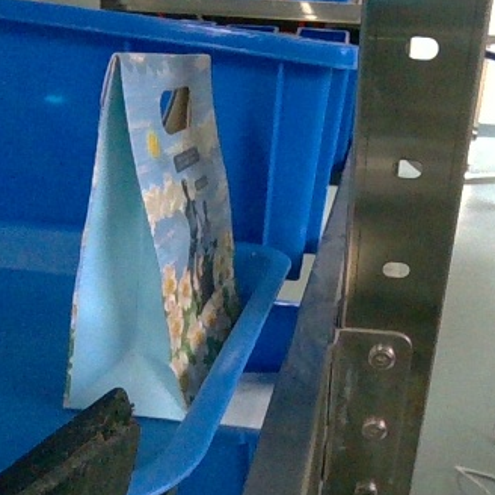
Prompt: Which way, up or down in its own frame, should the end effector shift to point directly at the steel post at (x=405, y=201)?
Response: down

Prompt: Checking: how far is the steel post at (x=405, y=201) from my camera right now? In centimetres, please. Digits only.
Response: 26.8

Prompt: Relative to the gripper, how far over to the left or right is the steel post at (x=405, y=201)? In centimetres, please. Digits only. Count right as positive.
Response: 2.1

